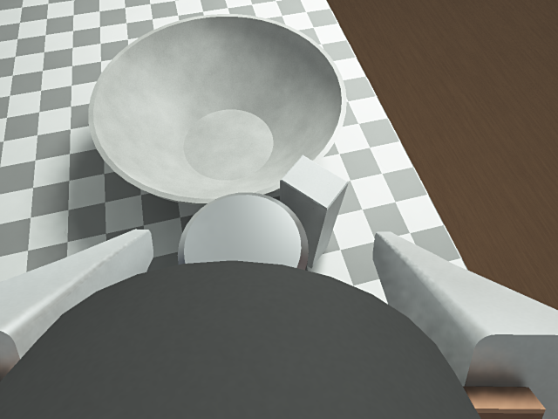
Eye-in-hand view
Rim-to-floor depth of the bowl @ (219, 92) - 66 mm
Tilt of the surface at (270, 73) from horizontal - 46°
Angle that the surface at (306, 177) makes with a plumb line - 90°
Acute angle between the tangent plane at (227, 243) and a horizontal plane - 0°
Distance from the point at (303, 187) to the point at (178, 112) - 207 mm
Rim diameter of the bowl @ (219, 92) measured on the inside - 206 mm
